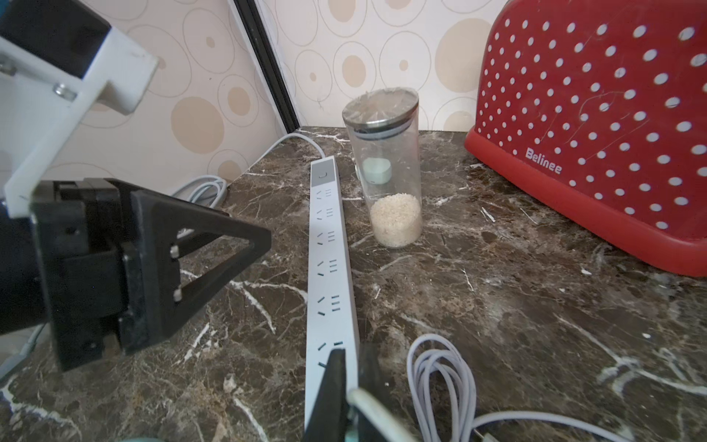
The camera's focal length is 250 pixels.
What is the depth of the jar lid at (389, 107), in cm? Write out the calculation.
Actual span ≈ 6.5 cm
Opposite edges: (343, 119), (418, 100)
Span in pixels = √((418 - 343)² + (119 - 100)²) = 77 px
Depth = focal length × actual span / span in pixels = 250 × 6.5 / 77 = 21.1 cm
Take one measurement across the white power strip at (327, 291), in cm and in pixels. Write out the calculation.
Actual span ≈ 4.7 cm
Opposite edges: (307, 291), (352, 292)
Span in pixels = √((352 - 307)² + (292 - 291)²) = 45 px
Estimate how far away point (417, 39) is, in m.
0.447
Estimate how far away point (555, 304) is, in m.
0.220
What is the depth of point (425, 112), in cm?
51.2
